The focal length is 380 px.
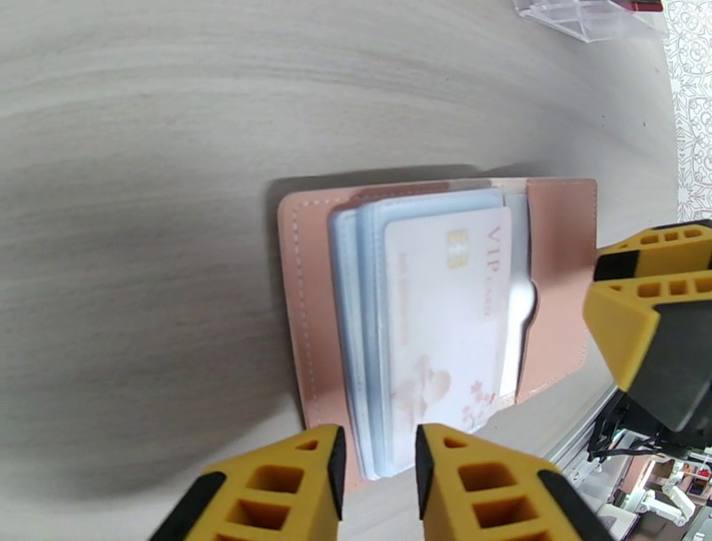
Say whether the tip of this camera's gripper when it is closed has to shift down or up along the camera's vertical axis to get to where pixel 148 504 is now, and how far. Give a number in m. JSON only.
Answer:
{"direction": "down", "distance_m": 0.025}

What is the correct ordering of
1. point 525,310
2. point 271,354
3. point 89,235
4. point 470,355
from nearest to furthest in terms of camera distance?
point 89,235 → point 271,354 → point 470,355 → point 525,310

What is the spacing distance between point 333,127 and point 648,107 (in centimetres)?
41.9

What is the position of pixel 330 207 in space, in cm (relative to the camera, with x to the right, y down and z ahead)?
(-1.0, -1.4, 9.7)

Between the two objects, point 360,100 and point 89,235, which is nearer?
point 89,235

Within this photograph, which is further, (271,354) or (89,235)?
(271,354)

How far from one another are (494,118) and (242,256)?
0.365 ft

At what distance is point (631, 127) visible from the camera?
0.256 metres

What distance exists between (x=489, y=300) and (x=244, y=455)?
0.095m

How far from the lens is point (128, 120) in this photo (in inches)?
2.66

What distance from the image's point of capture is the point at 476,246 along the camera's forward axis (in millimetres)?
119

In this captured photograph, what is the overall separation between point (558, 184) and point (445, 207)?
0.069m

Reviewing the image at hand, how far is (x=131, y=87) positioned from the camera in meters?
0.066

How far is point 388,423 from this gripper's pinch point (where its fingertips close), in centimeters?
2.2

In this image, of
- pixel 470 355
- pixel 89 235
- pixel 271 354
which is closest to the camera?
pixel 89 235

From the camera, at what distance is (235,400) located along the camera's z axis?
0.093m

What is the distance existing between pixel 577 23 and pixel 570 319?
0.583 ft

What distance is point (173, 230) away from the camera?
0.259ft

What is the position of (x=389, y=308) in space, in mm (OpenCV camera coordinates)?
(6, 12, 104)

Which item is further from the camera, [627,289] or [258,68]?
[627,289]

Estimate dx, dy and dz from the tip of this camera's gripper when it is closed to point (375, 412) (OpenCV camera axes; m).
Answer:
(0.000, -0.002, 0.019)

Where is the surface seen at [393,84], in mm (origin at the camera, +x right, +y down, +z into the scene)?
(8, -56, 108)

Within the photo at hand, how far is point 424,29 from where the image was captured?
11.1 cm

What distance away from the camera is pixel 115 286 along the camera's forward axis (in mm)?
72

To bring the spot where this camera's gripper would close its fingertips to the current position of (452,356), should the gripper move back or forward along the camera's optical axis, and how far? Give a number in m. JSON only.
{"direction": "forward", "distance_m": 0.031}

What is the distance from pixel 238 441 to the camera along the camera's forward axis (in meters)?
0.095

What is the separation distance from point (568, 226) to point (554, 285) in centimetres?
2.7
